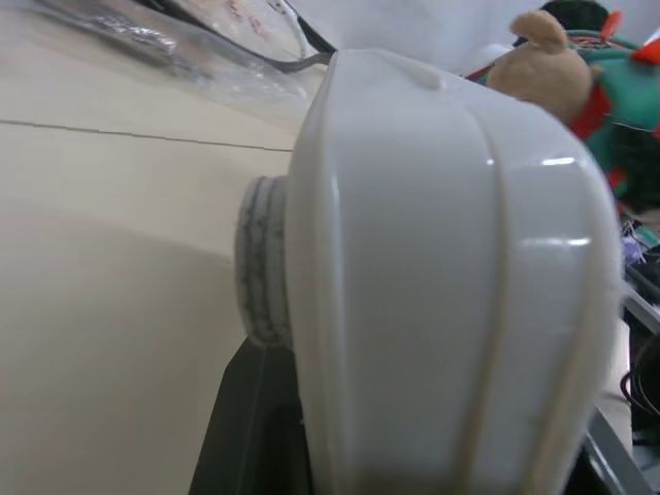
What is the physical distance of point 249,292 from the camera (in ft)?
0.183

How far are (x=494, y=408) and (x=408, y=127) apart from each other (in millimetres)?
40

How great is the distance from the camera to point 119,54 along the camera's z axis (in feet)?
0.883

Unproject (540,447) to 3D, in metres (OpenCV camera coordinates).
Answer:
(0.029, 0.027, 0.055)

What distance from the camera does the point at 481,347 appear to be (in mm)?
52

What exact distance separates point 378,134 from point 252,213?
0.021 metres

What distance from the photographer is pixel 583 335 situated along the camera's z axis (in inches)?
2.02

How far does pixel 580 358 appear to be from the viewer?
5.2cm

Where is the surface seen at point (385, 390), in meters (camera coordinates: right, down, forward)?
(0.007, 0.018, 0.053)

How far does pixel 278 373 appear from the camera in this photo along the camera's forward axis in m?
0.064

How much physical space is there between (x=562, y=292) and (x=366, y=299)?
0.98 inches

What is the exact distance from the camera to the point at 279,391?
0.062 metres

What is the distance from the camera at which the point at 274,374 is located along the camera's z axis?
64mm

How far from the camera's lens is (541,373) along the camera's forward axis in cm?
5.2

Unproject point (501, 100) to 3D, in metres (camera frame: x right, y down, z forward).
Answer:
(0.027, -0.024, 0.064)
